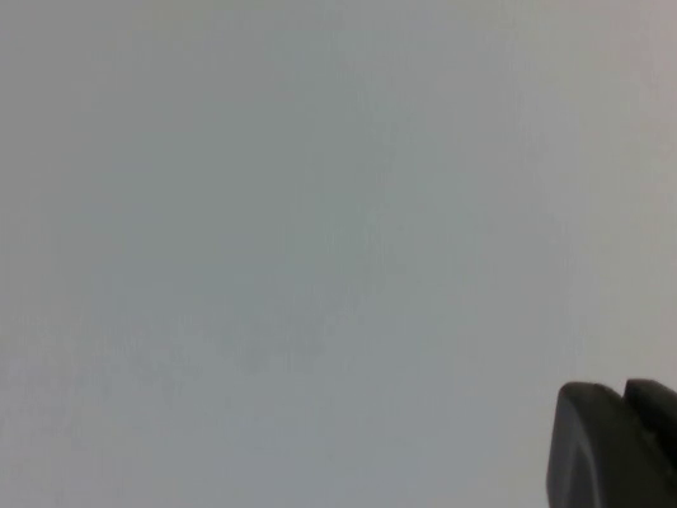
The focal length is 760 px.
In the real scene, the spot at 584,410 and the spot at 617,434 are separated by 0.8 cm, point to point.
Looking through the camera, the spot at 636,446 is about 9.2 cm away.
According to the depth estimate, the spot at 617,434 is 9.5 cm from the camera.
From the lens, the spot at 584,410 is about 10.2 cm away.
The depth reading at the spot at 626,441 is 9.3 cm.
